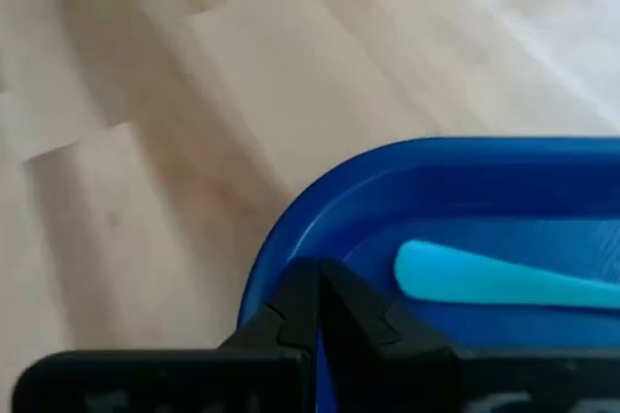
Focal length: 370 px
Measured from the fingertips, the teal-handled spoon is 5.7 centimeters away.
